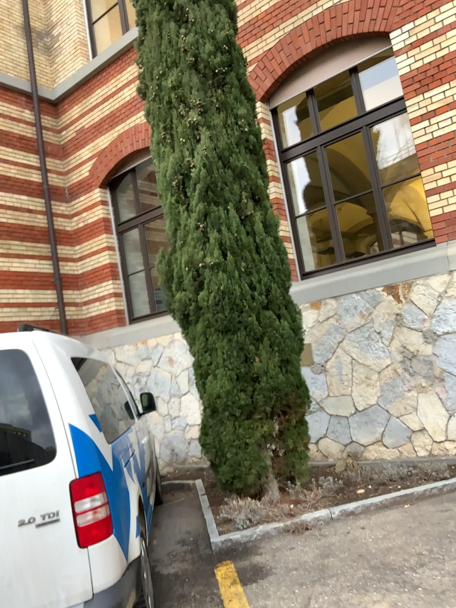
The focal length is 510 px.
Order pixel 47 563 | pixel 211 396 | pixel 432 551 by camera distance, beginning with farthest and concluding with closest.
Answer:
pixel 211 396
pixel 432 551
pixel 47 563

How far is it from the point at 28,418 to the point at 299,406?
112 inches

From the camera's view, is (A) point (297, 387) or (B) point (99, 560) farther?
(A) point (297, 387)

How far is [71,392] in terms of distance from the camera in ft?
8.32

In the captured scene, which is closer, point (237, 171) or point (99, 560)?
point (99, 560)

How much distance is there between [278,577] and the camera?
10.7 feet

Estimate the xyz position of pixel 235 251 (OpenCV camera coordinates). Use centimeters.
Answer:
(7, -41, 454)

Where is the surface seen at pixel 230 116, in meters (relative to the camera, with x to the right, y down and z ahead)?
(0.03, -1.71, 4.81)

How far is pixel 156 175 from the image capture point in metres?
4.95

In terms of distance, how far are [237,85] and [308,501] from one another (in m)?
3.88

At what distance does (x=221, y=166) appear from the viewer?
4.69m

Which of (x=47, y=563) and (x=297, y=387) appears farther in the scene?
(x=297, y=387)

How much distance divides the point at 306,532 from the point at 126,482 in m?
1.72

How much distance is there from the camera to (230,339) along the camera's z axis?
4430 millimetres

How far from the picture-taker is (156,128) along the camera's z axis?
4996 mm

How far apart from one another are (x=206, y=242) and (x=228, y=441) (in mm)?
1777

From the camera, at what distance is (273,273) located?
15.3ft

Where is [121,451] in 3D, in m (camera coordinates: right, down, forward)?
(-0.64, 0.93, 3.06)

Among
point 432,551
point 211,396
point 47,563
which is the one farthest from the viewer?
point 211,396

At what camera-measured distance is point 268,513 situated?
431 cm

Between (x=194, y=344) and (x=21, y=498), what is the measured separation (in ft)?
8.46

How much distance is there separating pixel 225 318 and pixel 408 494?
2.13m

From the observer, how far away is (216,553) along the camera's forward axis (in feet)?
12.6
